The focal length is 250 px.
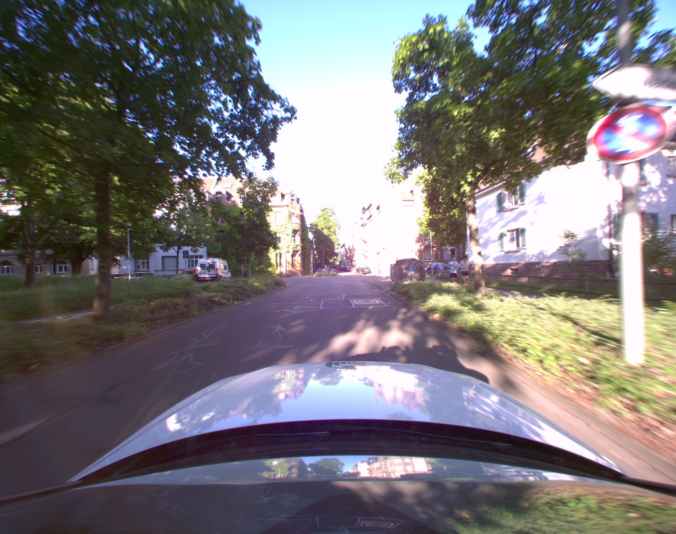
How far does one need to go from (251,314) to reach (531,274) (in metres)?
11.2

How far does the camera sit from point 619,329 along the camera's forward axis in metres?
3.26

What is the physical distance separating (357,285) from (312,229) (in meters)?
53.8

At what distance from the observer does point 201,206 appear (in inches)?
368

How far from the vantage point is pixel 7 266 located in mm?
36844

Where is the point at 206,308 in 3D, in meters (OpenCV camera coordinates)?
(-4.92, 1.51, 9.11)

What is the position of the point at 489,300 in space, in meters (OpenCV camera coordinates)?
(3.48, 0.82, 6.00)

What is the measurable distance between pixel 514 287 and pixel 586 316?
9116 millimetres

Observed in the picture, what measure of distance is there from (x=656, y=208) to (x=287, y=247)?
37269 millimetres

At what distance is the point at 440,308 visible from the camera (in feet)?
22.6

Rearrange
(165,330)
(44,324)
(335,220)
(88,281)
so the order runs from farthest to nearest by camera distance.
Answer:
(335,220) > (88,281) > (165,330) > (44,324)

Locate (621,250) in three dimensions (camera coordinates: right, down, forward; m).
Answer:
(9.84, -0.53, 8.94)

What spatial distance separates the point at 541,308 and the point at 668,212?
14.9 meters

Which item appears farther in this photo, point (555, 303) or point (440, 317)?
point (440, 317)

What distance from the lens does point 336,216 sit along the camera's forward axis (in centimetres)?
6460

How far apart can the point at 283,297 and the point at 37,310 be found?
338 inches

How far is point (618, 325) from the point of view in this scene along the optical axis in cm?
327

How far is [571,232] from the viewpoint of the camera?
11.5 meters

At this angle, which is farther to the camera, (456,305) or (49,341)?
(456,305)

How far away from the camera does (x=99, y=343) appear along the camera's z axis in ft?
16.4

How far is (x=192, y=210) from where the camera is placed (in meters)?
9.06

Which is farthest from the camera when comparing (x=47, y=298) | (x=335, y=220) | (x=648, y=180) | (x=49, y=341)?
(x=335, y=220)

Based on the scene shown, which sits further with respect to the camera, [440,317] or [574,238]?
[574,238]
